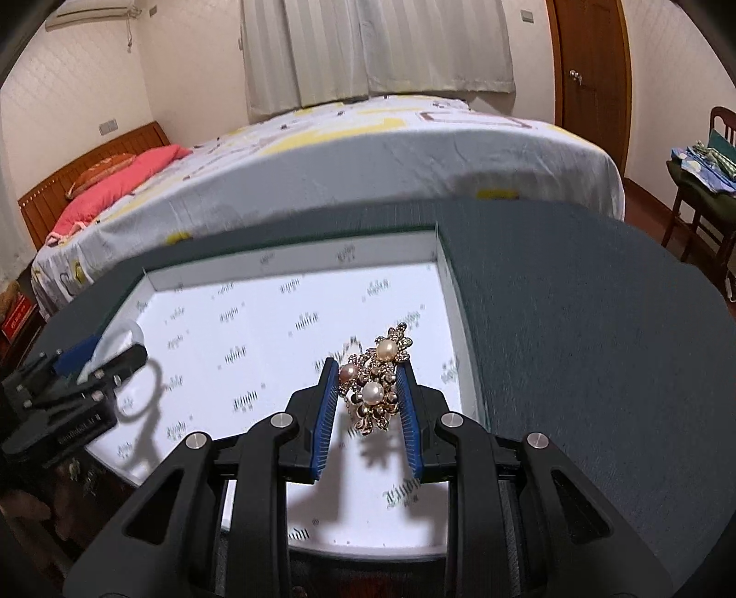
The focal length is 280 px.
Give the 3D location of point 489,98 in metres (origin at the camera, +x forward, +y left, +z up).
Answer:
(1.322, -0.751, 1.231)

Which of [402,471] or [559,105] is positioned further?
[559,105]

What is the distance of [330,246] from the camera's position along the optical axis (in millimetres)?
228

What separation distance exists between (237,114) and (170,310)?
74.10 inches

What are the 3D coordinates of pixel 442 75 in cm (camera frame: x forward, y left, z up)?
(121.4, -42.6, 126.2)

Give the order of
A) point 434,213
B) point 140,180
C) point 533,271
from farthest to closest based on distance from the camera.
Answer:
point 140,180 > point 434,213 > point 533,271

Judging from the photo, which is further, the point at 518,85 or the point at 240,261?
the point at 518,85

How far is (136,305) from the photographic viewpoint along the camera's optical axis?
0.798 ft

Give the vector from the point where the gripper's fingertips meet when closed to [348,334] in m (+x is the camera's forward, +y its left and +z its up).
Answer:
(0.057, 0.014, 0.011)

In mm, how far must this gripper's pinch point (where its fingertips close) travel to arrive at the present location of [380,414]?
20

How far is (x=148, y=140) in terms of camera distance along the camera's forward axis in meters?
1.369

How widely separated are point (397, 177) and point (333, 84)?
1.437 m

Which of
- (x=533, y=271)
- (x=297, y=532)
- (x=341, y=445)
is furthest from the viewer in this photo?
(x=533, y=271)

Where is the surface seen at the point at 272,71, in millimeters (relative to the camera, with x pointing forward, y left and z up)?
(1245, 580, 1368)

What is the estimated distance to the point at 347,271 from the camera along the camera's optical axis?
0.778 feet

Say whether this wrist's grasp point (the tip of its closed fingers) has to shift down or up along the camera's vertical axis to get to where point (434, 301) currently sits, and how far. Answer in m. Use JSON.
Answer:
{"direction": "up", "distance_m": 0.033}

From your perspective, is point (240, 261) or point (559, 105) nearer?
point (240, 261)

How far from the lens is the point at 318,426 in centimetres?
7.3

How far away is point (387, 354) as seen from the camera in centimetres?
12.5

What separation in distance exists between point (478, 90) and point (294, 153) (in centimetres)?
154.1

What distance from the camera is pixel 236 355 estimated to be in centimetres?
18.6

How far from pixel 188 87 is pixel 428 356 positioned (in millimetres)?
2303

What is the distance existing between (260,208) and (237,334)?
286 millimetres

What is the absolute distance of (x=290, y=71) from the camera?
1.266m

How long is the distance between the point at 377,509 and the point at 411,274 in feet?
0.548

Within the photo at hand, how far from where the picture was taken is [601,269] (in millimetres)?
201

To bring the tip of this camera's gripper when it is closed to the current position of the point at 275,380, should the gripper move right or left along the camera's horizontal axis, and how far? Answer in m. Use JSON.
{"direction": "left", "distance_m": 0.059}
